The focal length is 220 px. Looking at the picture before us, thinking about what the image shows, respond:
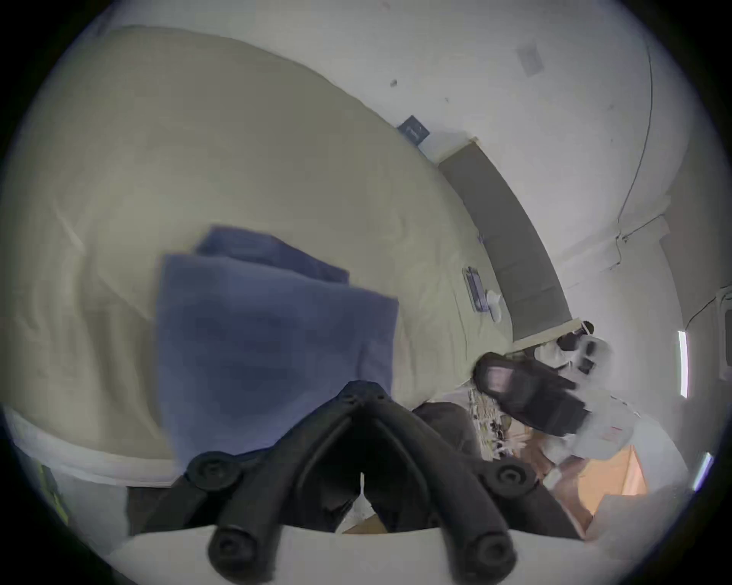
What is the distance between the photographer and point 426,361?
336mm

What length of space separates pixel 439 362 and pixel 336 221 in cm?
29.4

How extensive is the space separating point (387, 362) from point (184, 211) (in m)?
0.28

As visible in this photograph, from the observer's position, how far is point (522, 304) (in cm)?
78.5

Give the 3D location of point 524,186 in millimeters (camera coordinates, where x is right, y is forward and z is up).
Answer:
(1461, 1490, 996)

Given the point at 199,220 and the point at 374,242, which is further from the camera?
the point at 374,242

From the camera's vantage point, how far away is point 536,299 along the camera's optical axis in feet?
2.43

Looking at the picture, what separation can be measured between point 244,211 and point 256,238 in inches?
1.43

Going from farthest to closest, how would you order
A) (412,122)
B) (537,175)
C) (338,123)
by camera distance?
(537,175), (412,122), (338,123)

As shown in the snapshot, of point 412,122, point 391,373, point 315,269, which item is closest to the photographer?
point 315,269

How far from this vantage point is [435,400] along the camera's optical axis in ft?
1.06

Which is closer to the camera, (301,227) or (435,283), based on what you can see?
(301,227)

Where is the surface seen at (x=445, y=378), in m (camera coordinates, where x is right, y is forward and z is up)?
(0.145, 0.363, -0.157)

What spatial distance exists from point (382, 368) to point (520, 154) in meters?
1.89

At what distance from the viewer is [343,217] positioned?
306 mm

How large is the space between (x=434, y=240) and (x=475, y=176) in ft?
2.65

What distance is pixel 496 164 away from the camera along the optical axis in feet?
4.19

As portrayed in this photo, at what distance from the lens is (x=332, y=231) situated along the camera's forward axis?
27.8 cm

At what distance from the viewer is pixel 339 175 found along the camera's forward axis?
0.34 metres

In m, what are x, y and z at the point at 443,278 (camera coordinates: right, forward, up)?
(0.184, 0.497, 0.036)

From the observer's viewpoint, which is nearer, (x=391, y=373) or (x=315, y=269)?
(x=315, y=269)

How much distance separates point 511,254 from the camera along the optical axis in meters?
0.83

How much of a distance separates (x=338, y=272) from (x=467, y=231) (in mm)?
801
